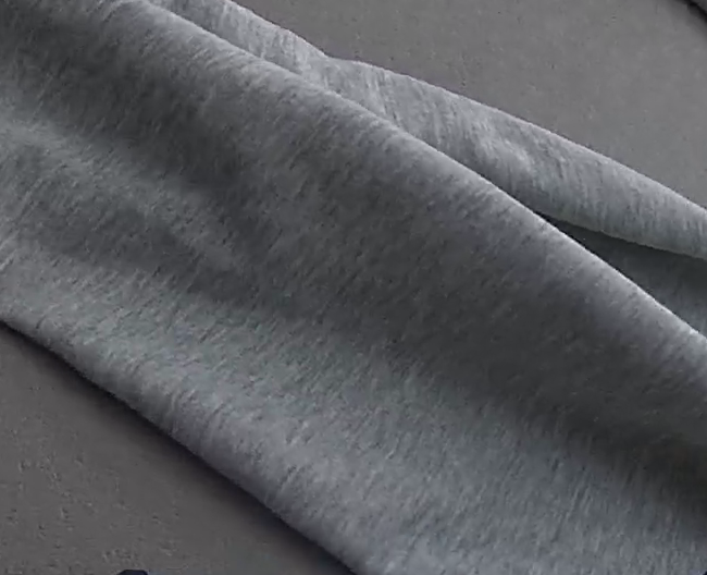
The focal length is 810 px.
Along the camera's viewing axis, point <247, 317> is 18.6 cm out.
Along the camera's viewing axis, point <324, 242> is 18.3 cm out.
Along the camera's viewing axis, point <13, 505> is 16.7 cm out.
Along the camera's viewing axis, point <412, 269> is 18.0 cm out.
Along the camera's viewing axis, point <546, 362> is 17.7 cm out.
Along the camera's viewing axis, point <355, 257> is 18.2 cm out.
